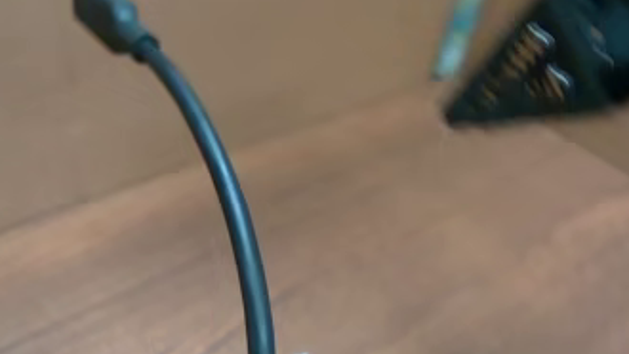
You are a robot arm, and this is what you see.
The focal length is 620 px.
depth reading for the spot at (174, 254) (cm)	72.7
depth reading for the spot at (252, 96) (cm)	88.2
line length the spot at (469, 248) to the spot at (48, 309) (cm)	51.5
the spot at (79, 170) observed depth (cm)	74.8
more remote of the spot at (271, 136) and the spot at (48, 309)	spot at (271, 136)
